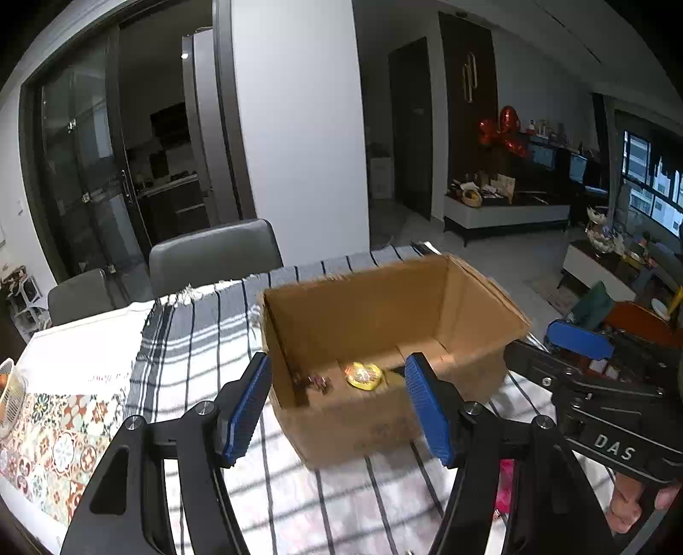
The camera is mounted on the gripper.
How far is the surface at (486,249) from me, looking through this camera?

I'd say 213.9 cm.

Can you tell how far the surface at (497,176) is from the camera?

The surface at (497,176) sits about 212.9 cm away.

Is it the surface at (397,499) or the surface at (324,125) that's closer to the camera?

The surface at (397,499), it seems.

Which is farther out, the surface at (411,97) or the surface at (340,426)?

The farther one is the surface at (411,97).

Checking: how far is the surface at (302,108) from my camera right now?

I'd estimate 102.0 cm.

